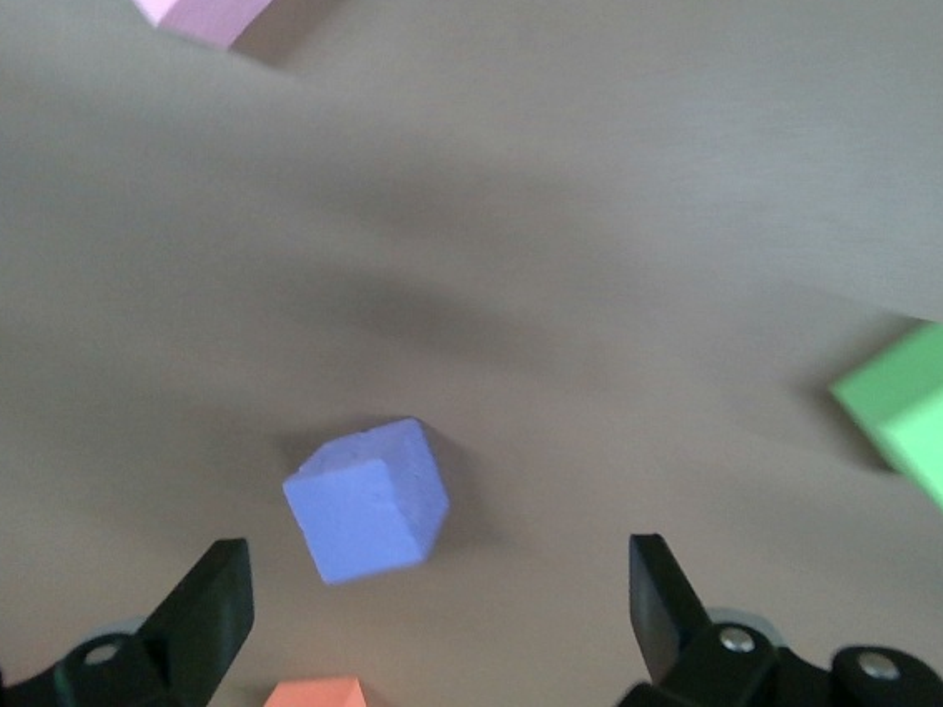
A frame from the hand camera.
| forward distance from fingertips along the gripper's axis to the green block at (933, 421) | 10.6 cm |
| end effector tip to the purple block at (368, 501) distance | 16.6 cm |
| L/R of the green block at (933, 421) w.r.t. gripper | right |
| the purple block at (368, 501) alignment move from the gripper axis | left by 4.6 cm and down by 5.3 cm |
